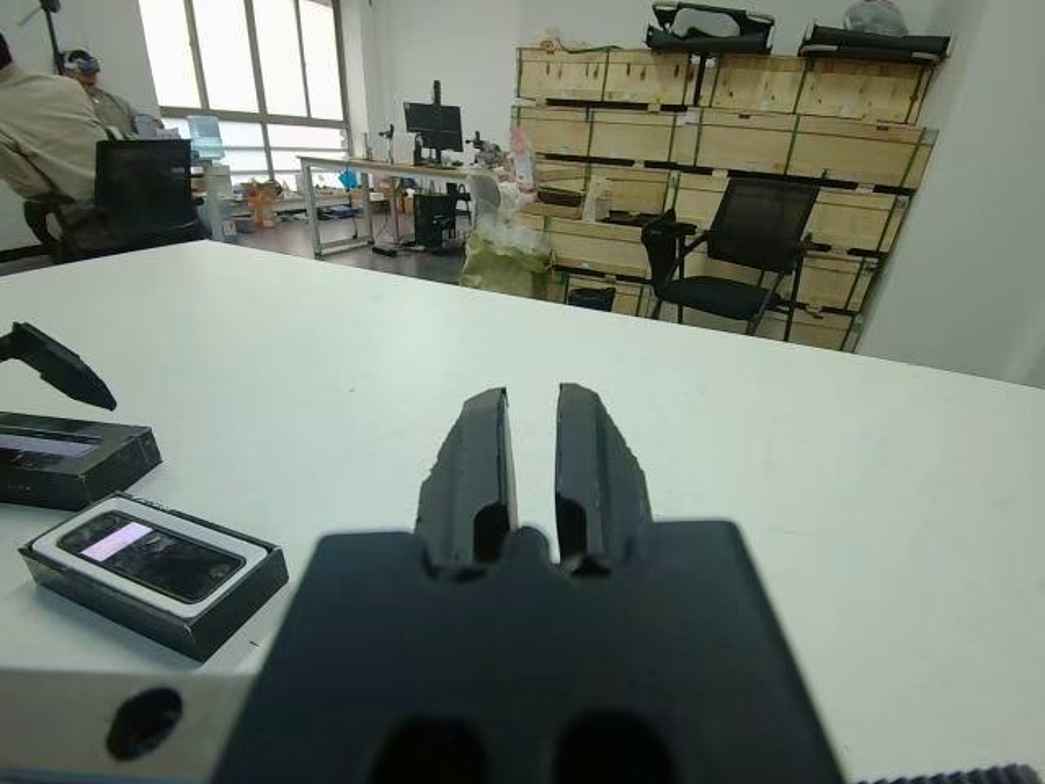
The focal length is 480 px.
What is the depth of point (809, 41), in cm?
228.0
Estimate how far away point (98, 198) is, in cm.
180.1
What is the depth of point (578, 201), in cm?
284.9
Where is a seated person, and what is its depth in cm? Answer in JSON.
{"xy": [51, 141], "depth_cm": 176.3}
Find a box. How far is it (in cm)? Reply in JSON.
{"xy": [198, 608], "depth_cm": 19.2}
